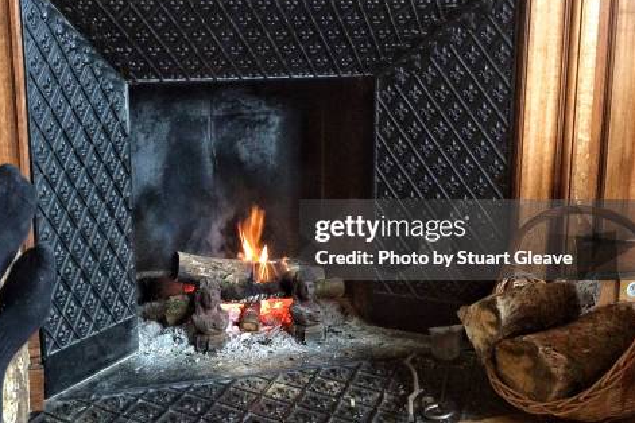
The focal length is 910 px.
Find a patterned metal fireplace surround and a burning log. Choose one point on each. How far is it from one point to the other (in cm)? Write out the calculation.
Patterned metal fireplace surround: at (251, 39), depth ≈ 190.0 cm
Burning log: at (244, 276), depth ≈ 220.5 cm
Offset across the image ≈ 54.1 cm
Depth offset = 220.5 - 190.0 = 30.5 cm
Straight-line distance = √(offset across the image² + depth offset²) = √(54.1² + 30.5²) = 62.1 cm
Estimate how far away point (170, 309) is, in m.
2.158
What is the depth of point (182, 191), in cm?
222.8
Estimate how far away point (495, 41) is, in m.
1.965
